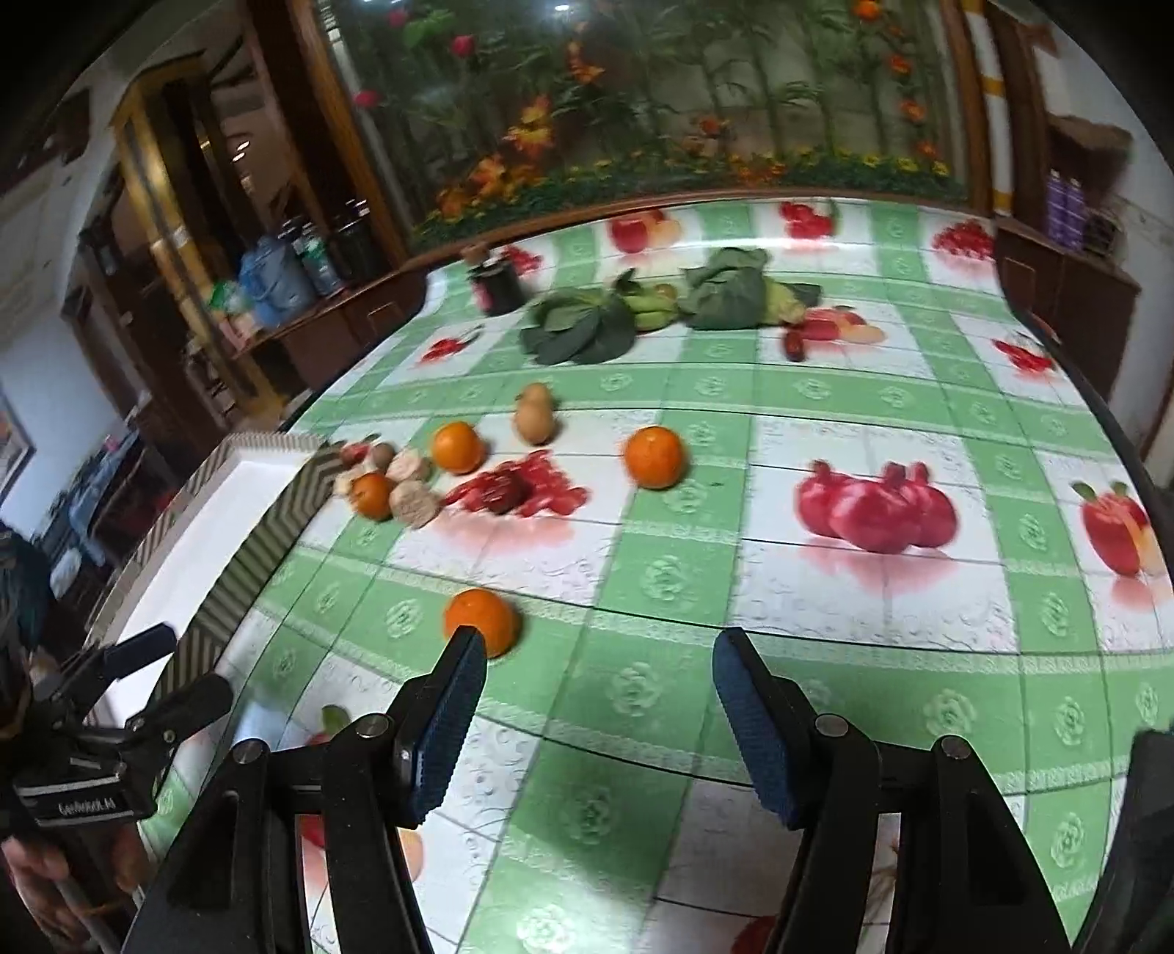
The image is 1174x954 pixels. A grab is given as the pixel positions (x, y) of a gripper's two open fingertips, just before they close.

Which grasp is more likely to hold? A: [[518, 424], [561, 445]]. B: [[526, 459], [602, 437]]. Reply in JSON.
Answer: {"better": "A", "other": "misses"}

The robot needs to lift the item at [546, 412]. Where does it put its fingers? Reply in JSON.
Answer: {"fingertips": [[505, 437], [574, 417]]}

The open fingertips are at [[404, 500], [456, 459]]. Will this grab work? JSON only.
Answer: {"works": false, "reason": "finger_hits_object"}

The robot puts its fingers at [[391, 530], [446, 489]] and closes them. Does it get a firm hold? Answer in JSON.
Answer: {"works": true}

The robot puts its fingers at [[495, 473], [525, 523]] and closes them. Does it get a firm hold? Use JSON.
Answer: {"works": true}

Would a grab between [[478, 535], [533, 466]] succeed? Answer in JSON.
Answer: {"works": true}

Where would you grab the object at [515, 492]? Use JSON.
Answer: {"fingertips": [[467, 520], [544, 478]]}

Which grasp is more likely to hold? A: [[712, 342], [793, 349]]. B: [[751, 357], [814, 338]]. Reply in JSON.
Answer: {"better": "B", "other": "finger_hits_object"}

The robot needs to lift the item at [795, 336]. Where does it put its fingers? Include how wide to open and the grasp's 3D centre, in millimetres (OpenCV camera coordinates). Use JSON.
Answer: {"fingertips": [[770, 352], [817, 352]], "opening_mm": 36, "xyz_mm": [146, -123, 286]}

